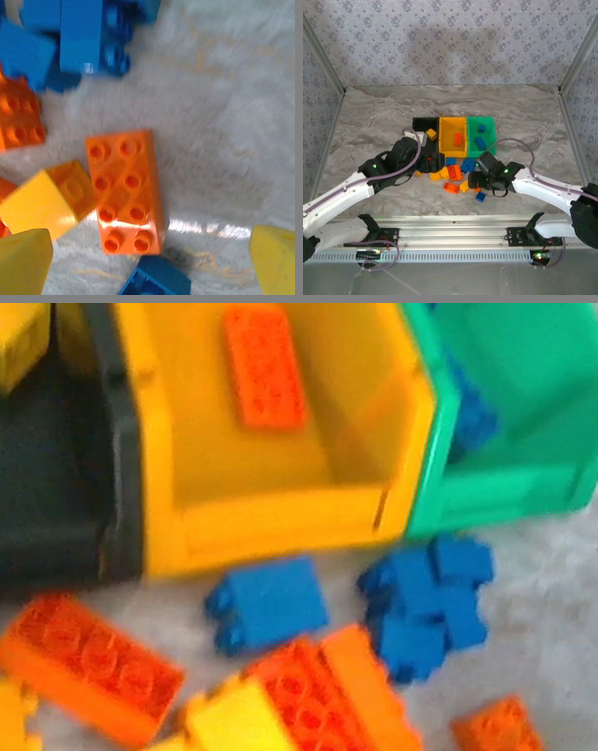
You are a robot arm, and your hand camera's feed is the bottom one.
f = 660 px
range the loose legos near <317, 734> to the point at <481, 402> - 21 centimetres
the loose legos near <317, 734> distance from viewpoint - 27 centimetres
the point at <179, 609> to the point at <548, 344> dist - 24 centimetres
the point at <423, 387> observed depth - 27 centimetres
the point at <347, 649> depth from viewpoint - 27 centimetres
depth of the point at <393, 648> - 28 centimetres
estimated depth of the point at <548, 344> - 36 centimetres
